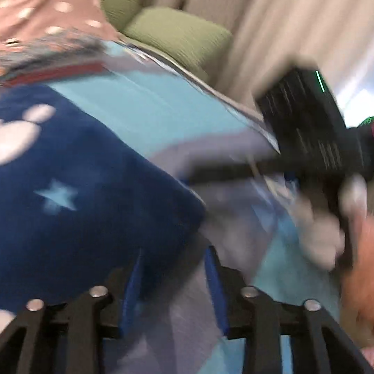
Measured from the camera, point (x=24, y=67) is twenty-three centimetres away.
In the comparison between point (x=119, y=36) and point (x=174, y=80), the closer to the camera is point (x=174, y=80).
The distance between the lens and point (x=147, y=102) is thirty-five centimetres.
